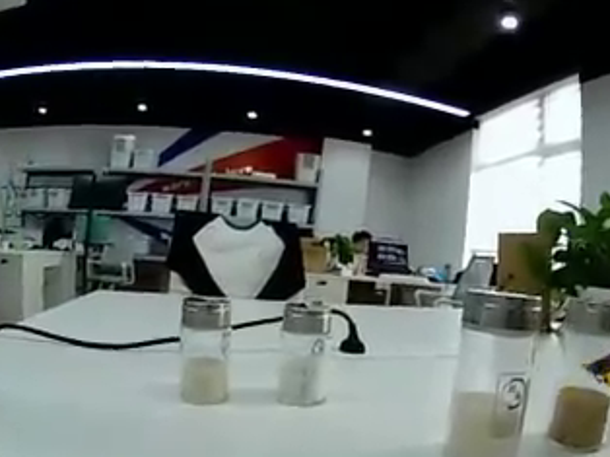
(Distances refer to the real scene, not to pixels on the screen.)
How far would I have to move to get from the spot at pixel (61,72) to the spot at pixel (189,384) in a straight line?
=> 5.30 m.
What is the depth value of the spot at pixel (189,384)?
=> 0.33 m.
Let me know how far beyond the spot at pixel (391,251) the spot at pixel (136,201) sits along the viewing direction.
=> 1.61 m.
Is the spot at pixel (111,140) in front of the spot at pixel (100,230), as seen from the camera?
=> No.
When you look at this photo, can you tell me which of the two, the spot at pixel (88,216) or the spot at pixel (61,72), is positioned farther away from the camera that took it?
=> The spot at pixel (61,72).
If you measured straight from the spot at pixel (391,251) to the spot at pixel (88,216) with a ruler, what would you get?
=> 2.81 m.
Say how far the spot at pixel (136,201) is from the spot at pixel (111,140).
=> 1.02 m.
